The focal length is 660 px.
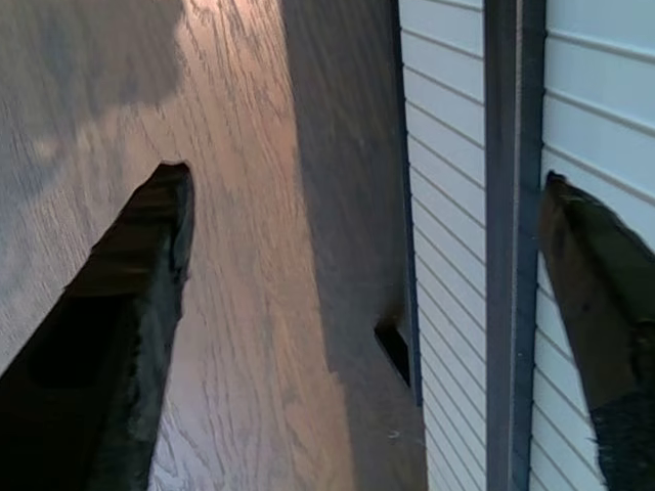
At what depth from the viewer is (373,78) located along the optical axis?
513 millimetres

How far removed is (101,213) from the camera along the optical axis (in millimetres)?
500

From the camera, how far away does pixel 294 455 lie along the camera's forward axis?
0.653 metres

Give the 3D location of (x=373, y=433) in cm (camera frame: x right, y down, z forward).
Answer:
(4.5, 18.8, 66.9)

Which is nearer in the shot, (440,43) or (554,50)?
(554,50)

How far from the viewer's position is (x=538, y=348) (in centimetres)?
29.8

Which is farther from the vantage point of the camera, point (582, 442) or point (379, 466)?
point (379, 466)

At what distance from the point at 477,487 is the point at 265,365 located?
9.42 inches

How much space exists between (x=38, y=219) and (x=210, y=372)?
20.0 cm

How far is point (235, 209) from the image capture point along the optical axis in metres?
0.528

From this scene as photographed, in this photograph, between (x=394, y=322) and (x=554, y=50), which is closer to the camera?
(x=554, y=50)

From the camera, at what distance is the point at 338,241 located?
22.31 inches

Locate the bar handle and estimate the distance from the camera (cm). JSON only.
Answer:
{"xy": [509, 59], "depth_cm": 24.7}

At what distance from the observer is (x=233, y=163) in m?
0.512

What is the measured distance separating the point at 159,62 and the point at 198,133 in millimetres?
59

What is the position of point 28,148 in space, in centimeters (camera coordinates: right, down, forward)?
(-21.6, -7.0, 46.6)

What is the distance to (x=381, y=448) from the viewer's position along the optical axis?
2.231 feet

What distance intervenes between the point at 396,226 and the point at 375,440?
235 millimetres
